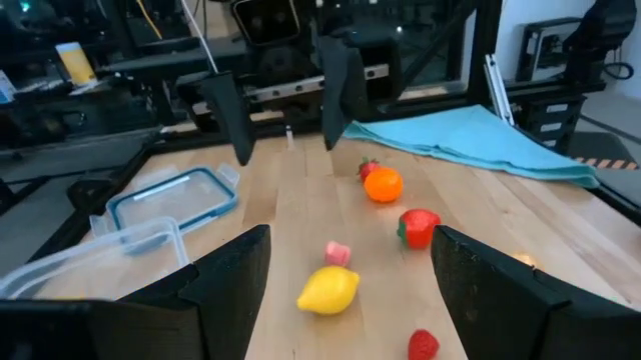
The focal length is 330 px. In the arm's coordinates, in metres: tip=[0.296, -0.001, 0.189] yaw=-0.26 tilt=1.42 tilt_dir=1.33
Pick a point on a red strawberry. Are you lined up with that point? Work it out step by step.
Red strawberry: pixel (424, 343)
Going straight down, the gripper lands: below the picture
Gap right in the picture ≈ 0.050 m
Gap up in the picture ≈ 0.082 m
Picture right, in the arm's axes = (cos(yaw), sin(yaw)) = (cos(-0.26), sin(-0.26)) = (0.966, -0.257)
Picture up, in the arm's axes = (-sin(yaw), cos(yaw)) = (0.257, 0.966)
Move = gap right × picture right + gap up × picture up = 0.050 × (0.966, -0.257) + 0.082 × (0.257, 0.966) = (0.069, 0.066) m
New position = tip + move = (0.296, -0.001) + (0.069, 0.066) = (0.365, 0.065) m
Length of the move = √(0.069² + 0.066²) = 0.095 m
Lined up (within 0.02 m)? 0.095 ≥ 0.02, so no
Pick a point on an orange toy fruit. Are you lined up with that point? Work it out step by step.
Orange toy fruit: pixel (384, 180)
Going straight down, the gripper lands: below the picture
Gap right in the picture ≈ 0.055 m
Gap up in the picture ≈ 0.308 m
Picture right, in the arm's axes = (cos(yaw), sin(yaw)) = (cos(-0.26), sin(-0.26)) = (0.966, -0.257)
Picture up, in the arm's axes = (-sin(yaw), cos(yaw)) = (0.257, 0.966)
Move = gap right × picture right + gap up × picture up = 0.055 × (0.966, -0.257) + 0.308 × (0.257, 0.966) = (0.132, 0.283) m
New position = tip + move = (0.296, -0.001) + (0.132, 0.283) = (0.428, 0.282) m
Length of the move = √(0.132² + 0.283²) = 0.312 m
Lined up (within 0.02 m)? 0.312 ≥ 0.02, so no
